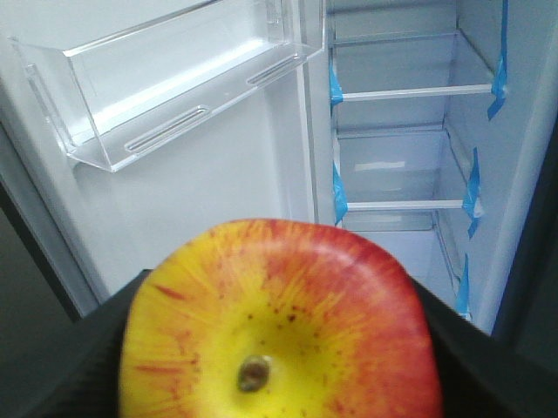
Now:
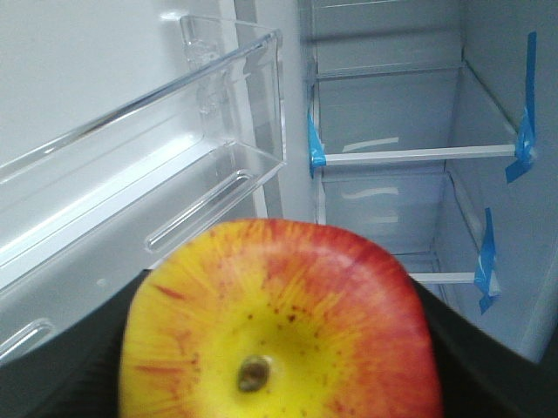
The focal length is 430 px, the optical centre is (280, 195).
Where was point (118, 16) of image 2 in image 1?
out of view
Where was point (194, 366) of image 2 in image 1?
on the gripper
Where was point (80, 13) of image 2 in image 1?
out of view
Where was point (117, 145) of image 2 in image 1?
[221, 35]
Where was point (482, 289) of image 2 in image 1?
[468, 213]
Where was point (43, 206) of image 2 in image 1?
[184, 62]
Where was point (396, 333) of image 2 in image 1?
on the gripper
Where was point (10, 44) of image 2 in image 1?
out of view
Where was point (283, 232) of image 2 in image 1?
moved
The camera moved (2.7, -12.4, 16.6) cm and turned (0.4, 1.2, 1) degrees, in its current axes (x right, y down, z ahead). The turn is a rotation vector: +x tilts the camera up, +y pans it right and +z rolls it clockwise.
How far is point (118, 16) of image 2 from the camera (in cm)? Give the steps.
Match in image 1: out of view, so can't triangulate
Depth by eye: about 24.4 cm
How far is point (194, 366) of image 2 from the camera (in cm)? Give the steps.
Match in image 1: it moves with the camera, so can't triangulate
Depth by eye: about 7.1 cm
